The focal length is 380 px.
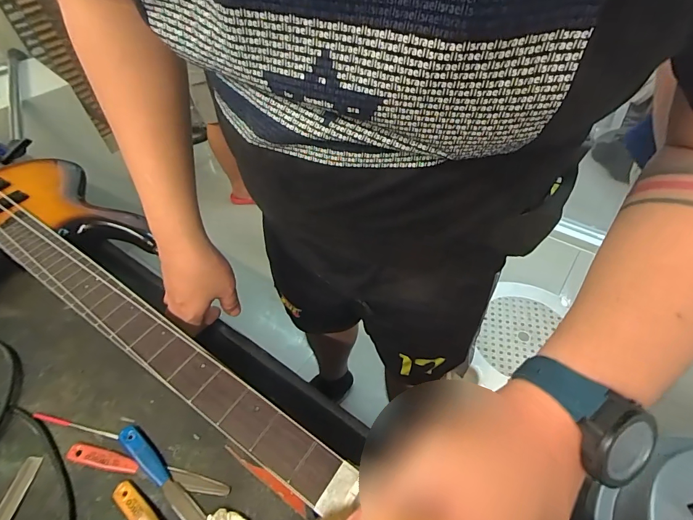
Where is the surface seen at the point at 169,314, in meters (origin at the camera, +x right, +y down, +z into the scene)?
(-0.237, 0.073, 0.504)

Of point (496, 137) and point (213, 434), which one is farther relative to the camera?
point (213, 434)

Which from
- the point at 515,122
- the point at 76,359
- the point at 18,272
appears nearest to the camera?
the point at 515,122

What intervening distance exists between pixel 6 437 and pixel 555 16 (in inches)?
24.51

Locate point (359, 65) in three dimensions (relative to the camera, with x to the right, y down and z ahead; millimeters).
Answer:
(7, -97, 188)

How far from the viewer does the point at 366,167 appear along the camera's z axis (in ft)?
0.896

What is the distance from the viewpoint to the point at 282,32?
19.3cm

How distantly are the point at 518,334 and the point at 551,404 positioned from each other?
2.240ft

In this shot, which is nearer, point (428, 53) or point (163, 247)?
point (428, 53)

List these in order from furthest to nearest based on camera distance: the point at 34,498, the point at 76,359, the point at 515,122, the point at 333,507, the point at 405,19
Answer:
1. the point at 76,359
2. the point at 34,498
3. the point at 333,507
4. the point at 515,122
5. the point at 405,19

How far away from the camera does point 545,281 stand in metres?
1.502

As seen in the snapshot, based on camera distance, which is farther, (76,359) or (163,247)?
(76,359)

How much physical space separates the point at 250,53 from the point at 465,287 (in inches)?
14.37

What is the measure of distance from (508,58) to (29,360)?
629mm

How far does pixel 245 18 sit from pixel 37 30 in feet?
7.624

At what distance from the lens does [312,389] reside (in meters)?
0.453

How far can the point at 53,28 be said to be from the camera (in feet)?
6.121

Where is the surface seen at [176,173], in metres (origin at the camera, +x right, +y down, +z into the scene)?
(-0.183, -0.093, 0.405)

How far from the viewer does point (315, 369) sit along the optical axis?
4.294 feet

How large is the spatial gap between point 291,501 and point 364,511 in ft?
0.558

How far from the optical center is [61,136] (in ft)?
3.947

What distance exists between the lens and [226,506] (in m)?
0.377

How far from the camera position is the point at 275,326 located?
54.33 inches
